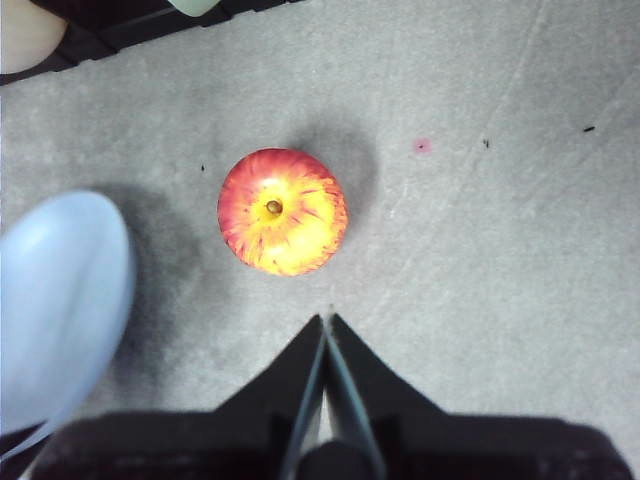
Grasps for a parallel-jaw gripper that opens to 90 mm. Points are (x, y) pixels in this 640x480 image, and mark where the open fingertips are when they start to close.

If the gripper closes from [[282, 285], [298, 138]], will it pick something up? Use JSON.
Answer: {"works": true}

